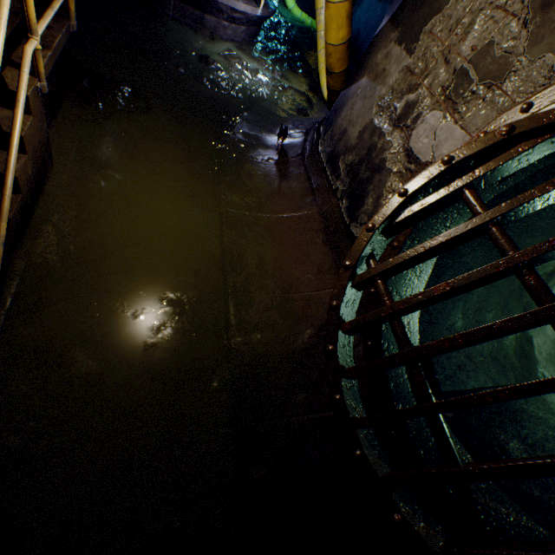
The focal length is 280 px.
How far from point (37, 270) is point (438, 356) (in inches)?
151

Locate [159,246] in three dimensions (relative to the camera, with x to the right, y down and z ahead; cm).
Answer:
(-127, -33, 299)

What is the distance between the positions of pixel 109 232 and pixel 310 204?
8.25ft

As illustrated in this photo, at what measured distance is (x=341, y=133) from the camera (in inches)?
155

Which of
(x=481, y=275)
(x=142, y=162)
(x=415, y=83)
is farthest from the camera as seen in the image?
(x=142, y=162)

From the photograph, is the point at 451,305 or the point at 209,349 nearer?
the point at 209,349

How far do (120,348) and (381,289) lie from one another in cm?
212

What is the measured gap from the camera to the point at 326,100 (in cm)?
641

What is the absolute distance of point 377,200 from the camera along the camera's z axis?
3168 millimetres

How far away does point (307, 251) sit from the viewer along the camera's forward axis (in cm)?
353

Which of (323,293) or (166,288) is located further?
(323,293)

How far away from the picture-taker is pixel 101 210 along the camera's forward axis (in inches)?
114

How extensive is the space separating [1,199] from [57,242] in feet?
2.39

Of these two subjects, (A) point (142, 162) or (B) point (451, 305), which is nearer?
(B) point (451, 305)

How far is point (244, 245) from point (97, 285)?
157cm

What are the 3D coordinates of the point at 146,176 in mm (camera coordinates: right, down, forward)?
(-1625, -1249, 3432)

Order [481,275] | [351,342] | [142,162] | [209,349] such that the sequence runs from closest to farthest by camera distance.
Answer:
[481,275] → [351,342] → [209,349] → [142,162]

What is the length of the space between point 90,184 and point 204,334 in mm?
2070

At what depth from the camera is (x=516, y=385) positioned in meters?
1.32

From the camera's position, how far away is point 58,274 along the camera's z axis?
7.84ft

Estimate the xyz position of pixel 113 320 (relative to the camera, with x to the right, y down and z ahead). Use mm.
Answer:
(-1417, 370, 2393)

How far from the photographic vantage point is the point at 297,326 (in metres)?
2.99

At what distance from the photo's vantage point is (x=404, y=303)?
1.76m
